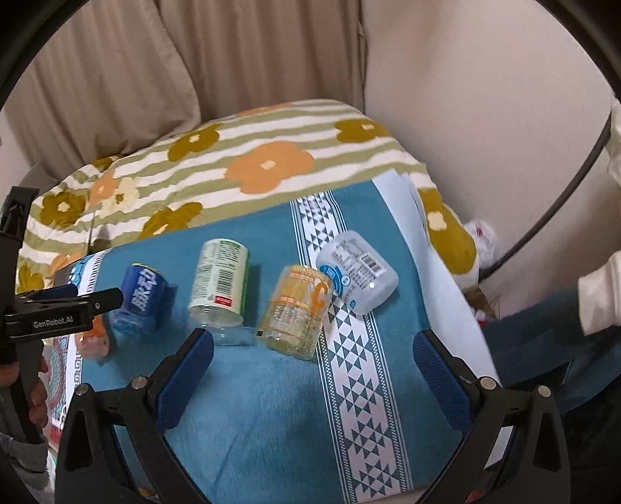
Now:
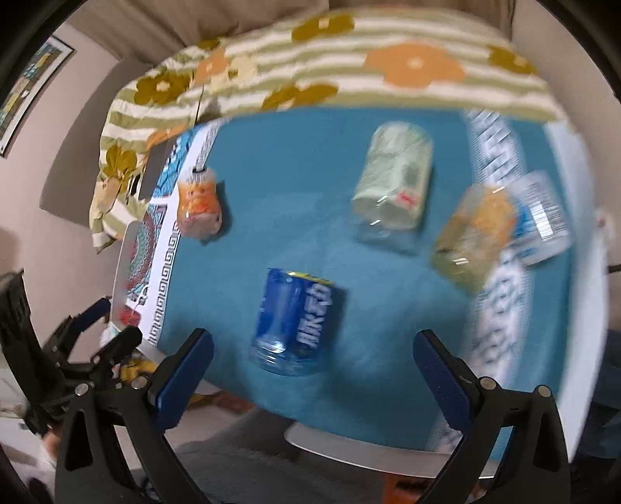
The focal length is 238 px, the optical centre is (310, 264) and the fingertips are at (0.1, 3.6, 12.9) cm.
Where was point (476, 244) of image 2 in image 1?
[284, 318]
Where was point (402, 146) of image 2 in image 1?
[215, 258]
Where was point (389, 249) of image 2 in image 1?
[229, 345]
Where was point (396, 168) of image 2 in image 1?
[211, 278]
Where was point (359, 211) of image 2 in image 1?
[196, 319]
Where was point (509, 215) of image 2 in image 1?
[314, 282]
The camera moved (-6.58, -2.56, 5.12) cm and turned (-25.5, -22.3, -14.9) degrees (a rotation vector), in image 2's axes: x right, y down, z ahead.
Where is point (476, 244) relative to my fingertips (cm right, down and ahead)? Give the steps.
In image 1: (284, 318)
Lens distortion: too large to triangulate
Depth by eye ≈ 14.4 cm
Right of the camera ≈ 12.1 cm
Down from the camera ≈ -1.5 cm
From the fingertips = (right, down, depth) - fingertips = (12.1, -1.5, 14.4) - (0.1, 3.6, 12.9) = (12.0, -5.1, 1.5) cm
If I closed now, would that point be between the fingertips? no
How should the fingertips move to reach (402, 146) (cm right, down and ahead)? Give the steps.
In image 1: (215, 258)
Lens distortion: too large to triangulate
Depth by eye ≈ 17.1 cm
Right of the camera ≈ 7.7 cm
Down from the camera ≈ -9.9 cm
From the fingertips = (right, down, depth) - fingertips = (7.7, -9.9, 17.1) - (0.1, 3.6, 12.9) = (7.6, -13.5, 4.2) cm
If I closed now, would that point be between the fingertips? no
